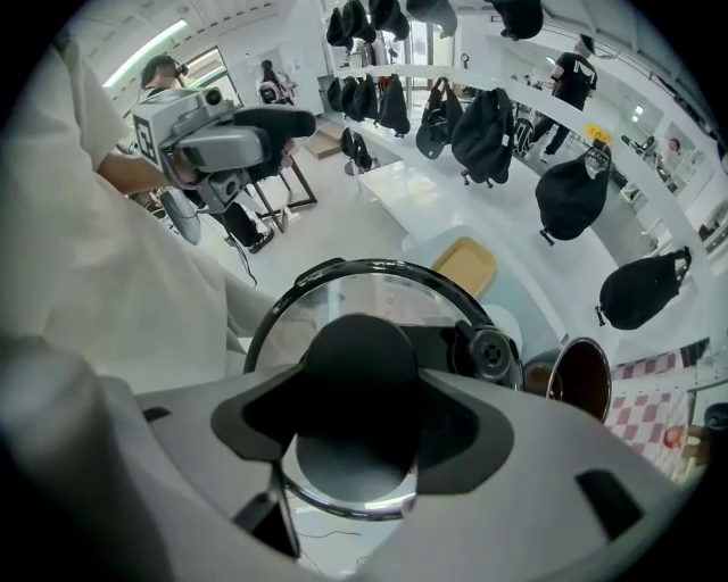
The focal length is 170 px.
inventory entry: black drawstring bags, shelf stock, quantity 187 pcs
Input: does point (261,191) exceed 500 mm in distance from the camera
Reply YES or NO.
Output: YES
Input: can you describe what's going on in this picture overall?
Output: it's a fisheye view from a grey and black gripper in a bright white room, with a round, clear, metal-rimmed piece right in front of it. black bags hang in rows on white rails, and there's a table with a few things on it. a few people are around in the background, and another grey gripper-like device is being held up on the left.
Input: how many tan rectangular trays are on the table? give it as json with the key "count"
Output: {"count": 1}
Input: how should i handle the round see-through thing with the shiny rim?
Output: hold it steady and set it down gently, since it could be glass and might crack if knocked.
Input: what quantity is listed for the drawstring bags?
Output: the entry lists 187 pcs.
Input: what's the gap in depth from the point @ (358,363) to point (321,165)
[millimetres]
Output: 1720 mm
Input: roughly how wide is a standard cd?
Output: about 12 cm across
